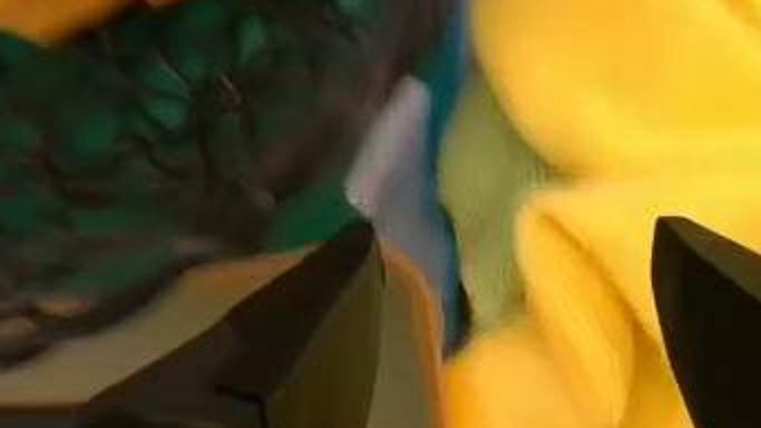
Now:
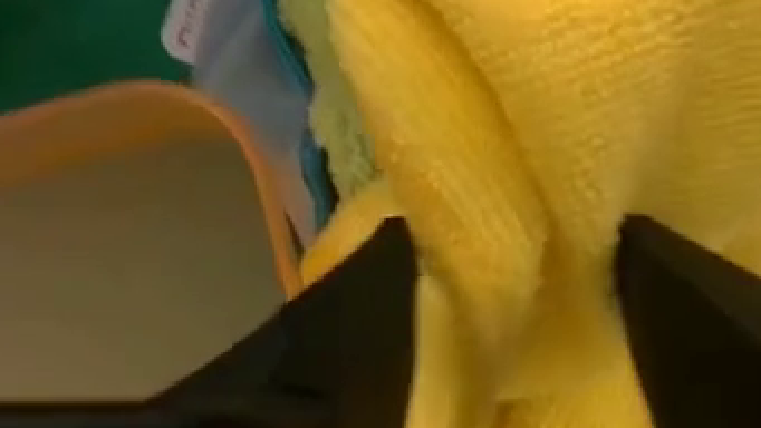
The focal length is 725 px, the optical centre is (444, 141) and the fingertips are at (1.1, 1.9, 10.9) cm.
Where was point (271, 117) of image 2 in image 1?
[428, 264]
